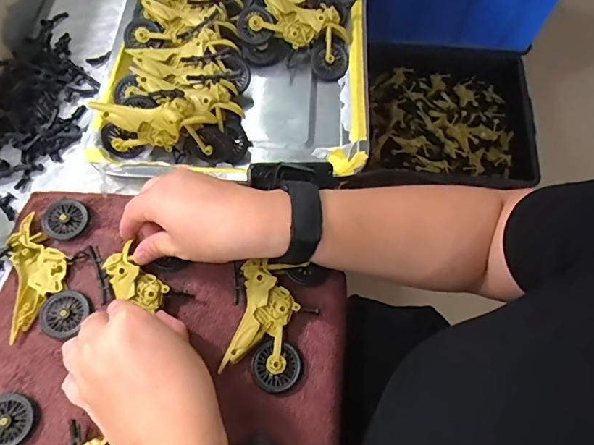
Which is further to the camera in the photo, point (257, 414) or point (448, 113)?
point (448, 113)

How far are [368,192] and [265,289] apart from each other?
0.111 metres

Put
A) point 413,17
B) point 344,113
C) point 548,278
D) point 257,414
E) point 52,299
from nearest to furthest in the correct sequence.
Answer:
point 548,278 → point 257,414 → point 52,299 → point 344,113 → point 413,17

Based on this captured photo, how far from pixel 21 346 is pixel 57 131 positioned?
20.4 cm

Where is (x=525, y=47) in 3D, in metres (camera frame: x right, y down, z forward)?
(0.622, -0.477, 1.222)

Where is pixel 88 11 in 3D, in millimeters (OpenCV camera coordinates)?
(-241, -244, 519)

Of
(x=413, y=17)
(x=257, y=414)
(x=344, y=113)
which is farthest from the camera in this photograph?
(x=413, y=17)

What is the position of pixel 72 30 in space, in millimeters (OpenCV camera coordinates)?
(-252, -217, 504)

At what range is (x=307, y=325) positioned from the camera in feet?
1.184

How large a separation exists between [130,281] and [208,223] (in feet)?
0.319

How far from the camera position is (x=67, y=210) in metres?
0.391

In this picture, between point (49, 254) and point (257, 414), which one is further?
point (49, 254)

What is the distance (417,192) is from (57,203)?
1.016 ft

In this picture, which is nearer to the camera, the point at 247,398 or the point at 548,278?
the point at 548,278

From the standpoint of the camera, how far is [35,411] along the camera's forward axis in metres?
0.327

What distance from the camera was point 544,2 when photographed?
111.6cm

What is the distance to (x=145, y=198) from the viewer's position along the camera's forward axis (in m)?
0.316

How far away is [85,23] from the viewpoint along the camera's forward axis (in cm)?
50.9

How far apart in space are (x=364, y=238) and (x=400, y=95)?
3.107ft

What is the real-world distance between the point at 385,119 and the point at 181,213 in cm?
94.1

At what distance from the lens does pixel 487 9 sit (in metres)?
1.114

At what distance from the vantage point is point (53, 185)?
0.425m

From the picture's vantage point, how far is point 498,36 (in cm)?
119.0
